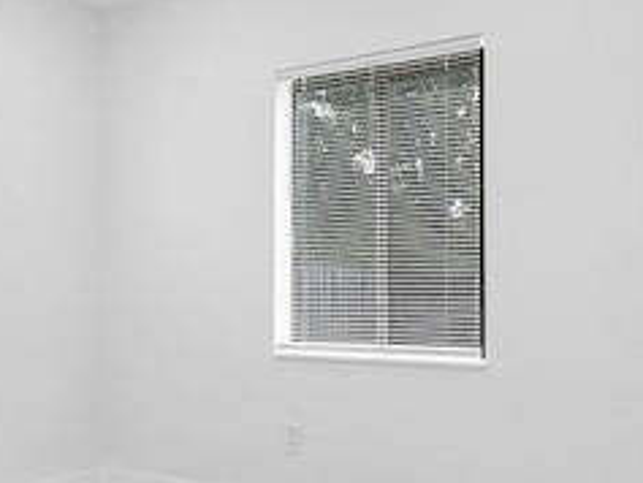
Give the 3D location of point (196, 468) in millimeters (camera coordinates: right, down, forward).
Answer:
(-664, 1188, 4177)

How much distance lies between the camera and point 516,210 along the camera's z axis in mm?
3524

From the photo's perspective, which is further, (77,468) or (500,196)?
(77,468)

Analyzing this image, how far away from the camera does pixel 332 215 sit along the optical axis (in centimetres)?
405

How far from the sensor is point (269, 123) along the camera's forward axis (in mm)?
4119

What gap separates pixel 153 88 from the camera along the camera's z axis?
4446mm

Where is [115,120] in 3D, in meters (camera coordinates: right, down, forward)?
(-1.18, -0.68, 4.56)

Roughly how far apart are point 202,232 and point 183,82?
0.81 meters

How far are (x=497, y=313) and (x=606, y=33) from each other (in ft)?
3.79

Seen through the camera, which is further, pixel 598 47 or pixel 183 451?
pixel 183 451

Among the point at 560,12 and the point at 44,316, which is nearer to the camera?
the point at 560,12

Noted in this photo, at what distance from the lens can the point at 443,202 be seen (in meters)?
3.76

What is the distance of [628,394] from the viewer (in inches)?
129

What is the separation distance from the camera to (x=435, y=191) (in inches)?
149

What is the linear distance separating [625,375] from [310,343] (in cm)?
142

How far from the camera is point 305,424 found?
12.8 ft

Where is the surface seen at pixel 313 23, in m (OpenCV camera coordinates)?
(-0.06, -1.04, 4.03)

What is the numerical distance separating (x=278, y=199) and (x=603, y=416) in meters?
1.76

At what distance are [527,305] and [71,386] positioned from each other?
7.93 ft

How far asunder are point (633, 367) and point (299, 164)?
69.9 inches

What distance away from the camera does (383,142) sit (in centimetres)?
394
